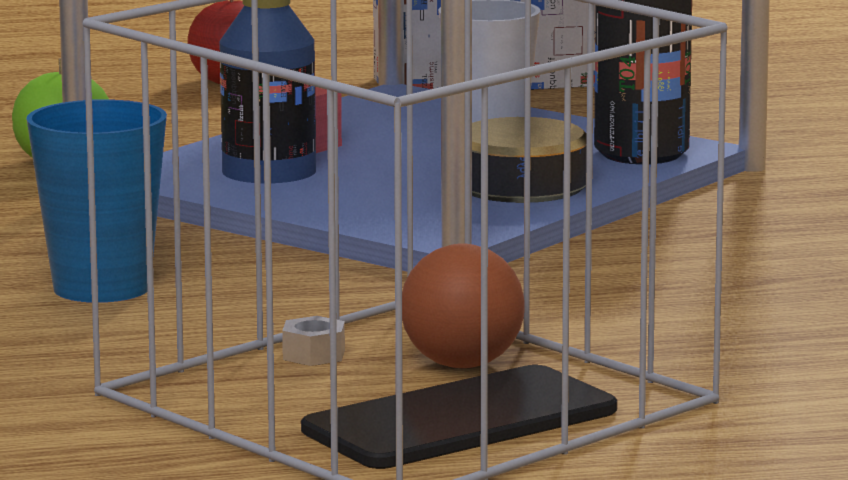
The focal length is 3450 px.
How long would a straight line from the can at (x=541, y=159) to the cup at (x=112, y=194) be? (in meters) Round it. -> 0.3 m.
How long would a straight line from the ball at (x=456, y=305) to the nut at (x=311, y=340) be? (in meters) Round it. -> 0.1 m.
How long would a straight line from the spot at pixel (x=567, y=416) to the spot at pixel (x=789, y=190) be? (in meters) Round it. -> 0.5 m.
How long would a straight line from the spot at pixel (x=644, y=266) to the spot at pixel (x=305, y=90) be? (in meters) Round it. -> 0.5 m.
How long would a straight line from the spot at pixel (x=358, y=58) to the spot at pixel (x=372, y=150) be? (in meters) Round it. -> 0.3 m.
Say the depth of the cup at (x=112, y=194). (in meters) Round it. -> 1.9 m.
